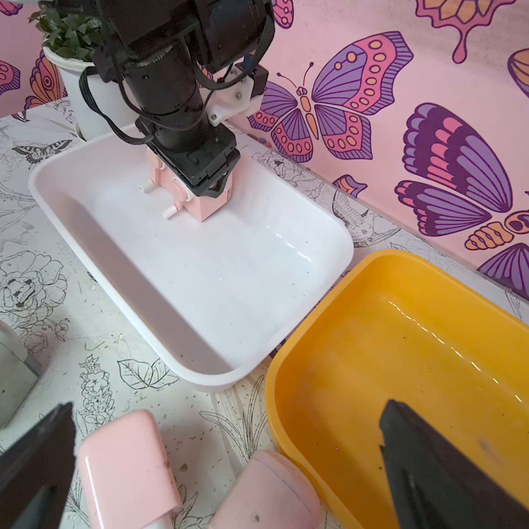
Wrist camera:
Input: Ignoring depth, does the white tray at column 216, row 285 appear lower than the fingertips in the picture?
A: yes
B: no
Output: B: no
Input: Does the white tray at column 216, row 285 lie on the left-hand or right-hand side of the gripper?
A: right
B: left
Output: B: left
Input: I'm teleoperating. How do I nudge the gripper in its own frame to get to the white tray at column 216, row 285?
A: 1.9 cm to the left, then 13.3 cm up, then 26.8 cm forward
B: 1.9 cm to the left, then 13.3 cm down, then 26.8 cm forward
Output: B: 1.9 cm to the left, then 13.3 cm down, then 26.8 cm forward
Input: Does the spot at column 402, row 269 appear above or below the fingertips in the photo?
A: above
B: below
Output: A: above
